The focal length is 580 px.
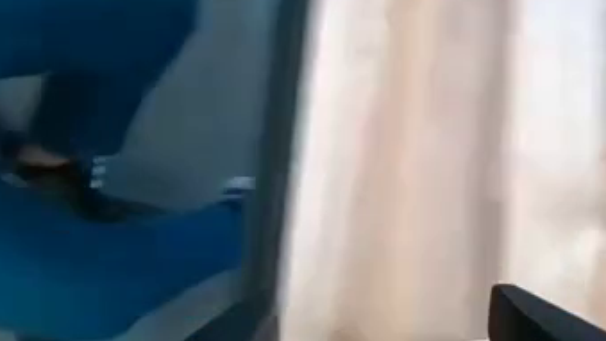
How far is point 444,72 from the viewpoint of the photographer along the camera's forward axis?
26.3 centimetres

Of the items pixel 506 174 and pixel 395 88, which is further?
pixel 395 88

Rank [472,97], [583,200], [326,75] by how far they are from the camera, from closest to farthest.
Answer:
[583,200] → [472,97] → [326,75]

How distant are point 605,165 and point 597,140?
11 mm

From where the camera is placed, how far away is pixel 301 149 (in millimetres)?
273

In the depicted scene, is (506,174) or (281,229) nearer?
(506,174)

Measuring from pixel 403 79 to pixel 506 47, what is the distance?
4.8 centimetres

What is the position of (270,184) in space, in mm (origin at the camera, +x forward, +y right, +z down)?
(271, -14, 7)

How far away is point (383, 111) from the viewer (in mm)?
266

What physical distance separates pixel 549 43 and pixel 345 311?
5.82 inches

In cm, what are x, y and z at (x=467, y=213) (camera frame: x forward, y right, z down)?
(24.2, 7.0, 1.8)

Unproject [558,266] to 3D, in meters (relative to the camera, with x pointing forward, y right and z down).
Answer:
(0.226, 0.103, 0.039)

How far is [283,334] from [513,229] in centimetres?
10.8

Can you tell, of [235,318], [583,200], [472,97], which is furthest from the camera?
[472,97]

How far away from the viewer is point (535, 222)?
0.233 m

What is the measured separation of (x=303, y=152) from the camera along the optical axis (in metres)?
0.272

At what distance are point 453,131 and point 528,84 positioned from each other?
3.8cm

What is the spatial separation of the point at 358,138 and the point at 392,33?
0.177 ft

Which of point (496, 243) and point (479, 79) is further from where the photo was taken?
point (479, 79)

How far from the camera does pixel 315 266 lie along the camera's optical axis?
25.4cm

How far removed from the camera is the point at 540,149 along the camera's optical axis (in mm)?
241

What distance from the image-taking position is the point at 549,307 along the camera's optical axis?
0.091 m

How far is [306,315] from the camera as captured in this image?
24.9 centimetres
